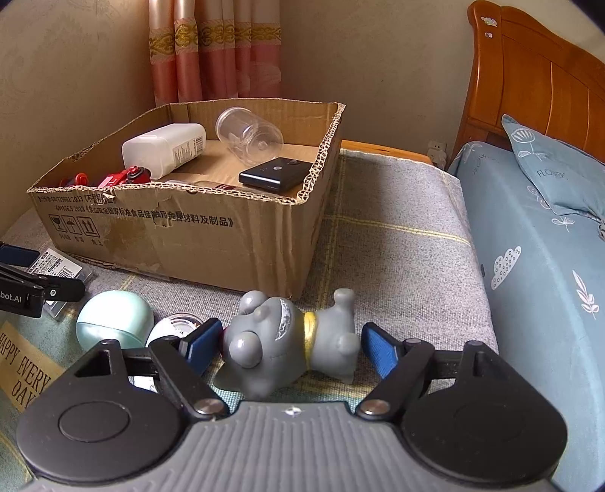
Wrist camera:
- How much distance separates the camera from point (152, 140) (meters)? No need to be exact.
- 0.24m
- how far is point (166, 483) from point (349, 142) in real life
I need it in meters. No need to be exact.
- 0.42m
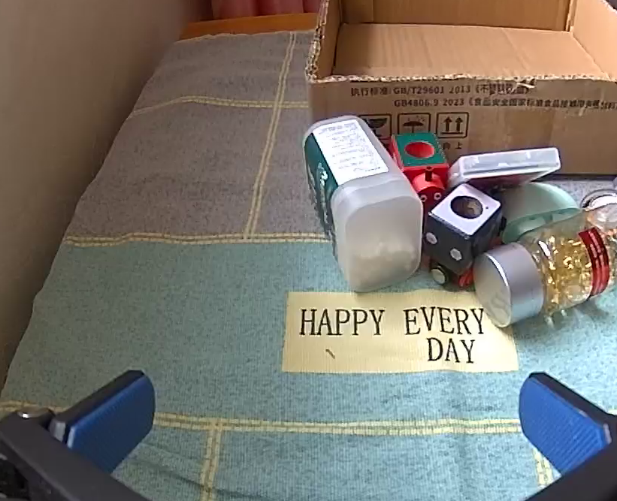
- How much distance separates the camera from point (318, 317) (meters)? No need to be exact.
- 0.30m
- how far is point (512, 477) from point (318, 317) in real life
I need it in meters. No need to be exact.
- 0.13m
